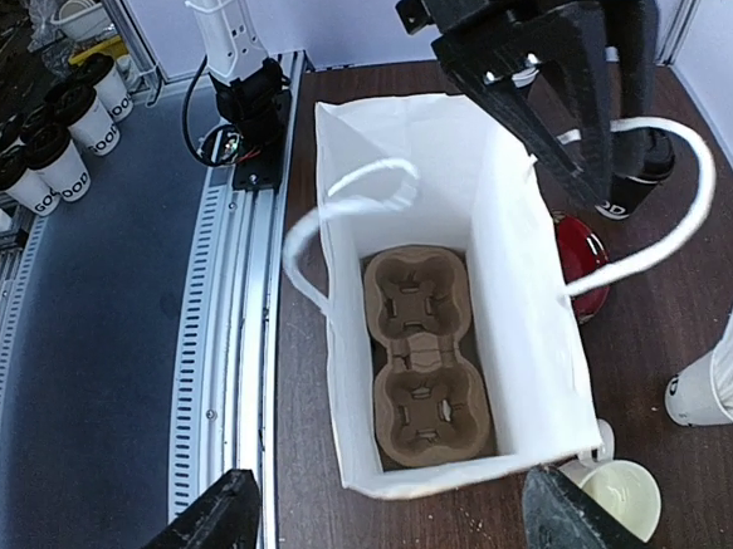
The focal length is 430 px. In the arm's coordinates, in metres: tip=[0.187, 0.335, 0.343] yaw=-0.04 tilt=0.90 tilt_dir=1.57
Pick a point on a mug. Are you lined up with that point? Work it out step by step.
Mug: pixel (622, 486)
Spot straight below the gripper: (409, 480)
Error right in the image ≈ 0.204 m
Error up in the image ≈ -0.029 m
Image right, in the arm's axes = (cos(yaw), sin(yaw)) = (cos(-0.04), sin(-0.04)) = (0.999, -0.040)
Image up, in the arm's axes = (-sin(yaw), cos(yaw)) = (0.040, 0.999)
Move = error right * image right + error up * image up = 0.204 * (0.999, -0.040) + (-0.029) * (0.040, 0.999) = (0.203, -0.037) m
New position = tip + move = (0.187, 0.335) + (0.203, -0.037) = (0.390, 0.298) m
Distance to move = sqrt(0.203^2 + (-0.037)^2) = 0.206 m
Lined up (within 0.02 m)? 0.206 >= 0.02, so no
